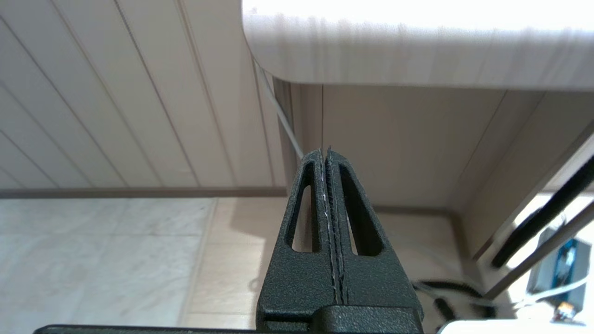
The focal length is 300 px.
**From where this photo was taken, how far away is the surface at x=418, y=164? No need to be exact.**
0.84 m

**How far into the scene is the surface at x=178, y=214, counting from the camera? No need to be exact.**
1.10 m

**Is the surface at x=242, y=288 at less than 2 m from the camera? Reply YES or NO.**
YES

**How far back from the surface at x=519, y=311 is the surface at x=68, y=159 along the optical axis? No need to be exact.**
0.24 m

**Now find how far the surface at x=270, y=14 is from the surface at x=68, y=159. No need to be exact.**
1.10 m

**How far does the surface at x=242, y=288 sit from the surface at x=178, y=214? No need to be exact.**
0.39 m

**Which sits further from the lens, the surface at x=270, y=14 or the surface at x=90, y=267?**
the surface at x=90, y=267

